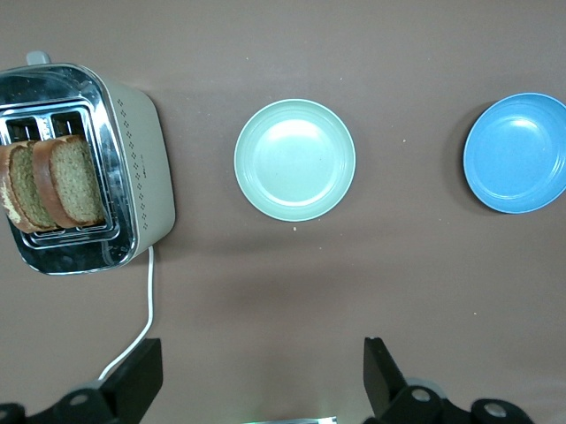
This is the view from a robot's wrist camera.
Q: Suppose you trimmed away the right half of the picture. Would most of the toaster remain?
A: Yes
Q: To put the toaster dead centre, is aiming the camera a bit more to the left the correct fix?
A: Yes
